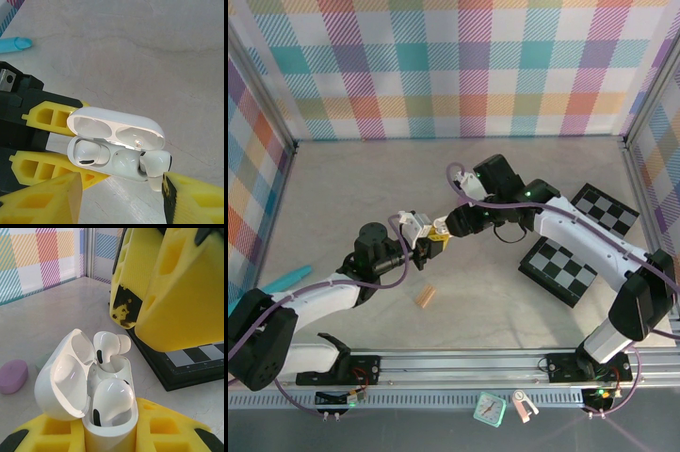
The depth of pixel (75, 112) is 11.0 centimeters.
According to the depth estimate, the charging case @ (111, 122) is 10.3 centimeters from the camera.
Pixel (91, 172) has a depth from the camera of 12.0 centimeters.
